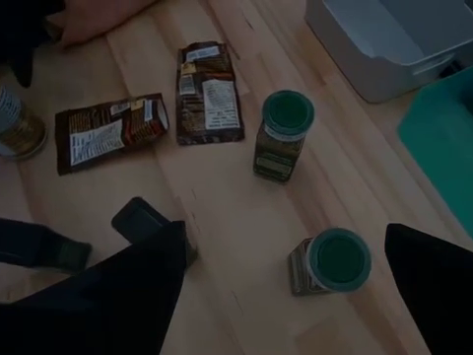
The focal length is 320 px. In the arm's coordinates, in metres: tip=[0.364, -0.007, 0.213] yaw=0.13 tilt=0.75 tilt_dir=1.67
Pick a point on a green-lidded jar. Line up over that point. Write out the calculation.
Green-lidded jar: pixel (333, 260)
Spot straight below the gripper: (264, 283)
Error right in the image ≈ 0.044 m
Error up in the image ≈ 0.007 m
Image right, in the arm's axes = (cos(yaw), sin(yaw)) = (cos(0.13), sin(0.13)) = (0.992, 0.130)
Image up, in the arm's axes = (-sin(yaw), cos(yaw)) = (-0.130, 0.992)
Move = error right · image right + error up · image up = 0.044 · (0.992, 0.130) + 0.007 · (-0.130, 0.992) = (0.043, 0.013) m
Target = tip + move = (0.364, -0.007) + (0.043, 0.013) = (0.407, 0.006) m
Distance to move = √(0.043² + 0.013²) = 0.045 m
Lined up to begin with (within 0.02 m)? 0.045 ≥ 0.02, so no
